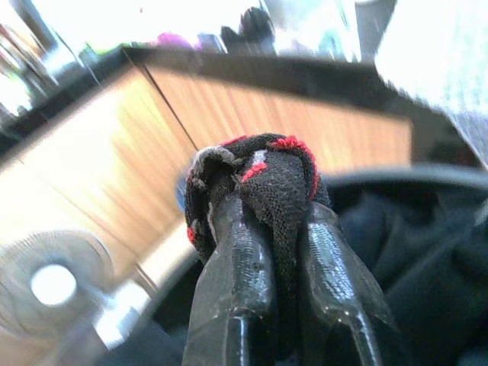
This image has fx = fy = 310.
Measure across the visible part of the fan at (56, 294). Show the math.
Real size ≈ 32.7 cm
Endpoints: (56, 231), (56, 336)
Size in the image = 336 - 231 = 105 px
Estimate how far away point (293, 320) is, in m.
0.069
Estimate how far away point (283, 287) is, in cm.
7.0
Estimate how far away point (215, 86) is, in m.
0.859
